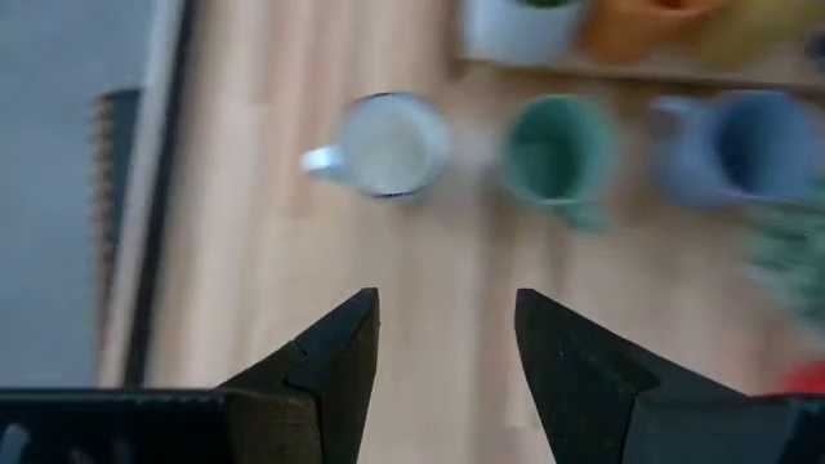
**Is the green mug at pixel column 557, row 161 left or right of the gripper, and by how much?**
Looks like 13.0 cm right.

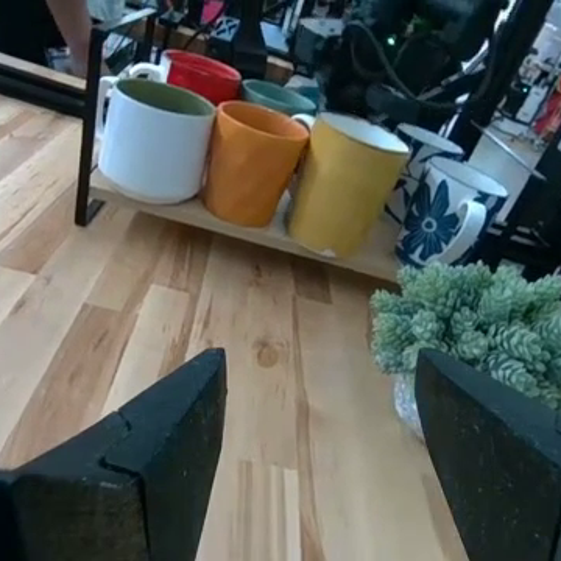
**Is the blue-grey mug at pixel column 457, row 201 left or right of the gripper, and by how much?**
Looks like 15.4 cm right.

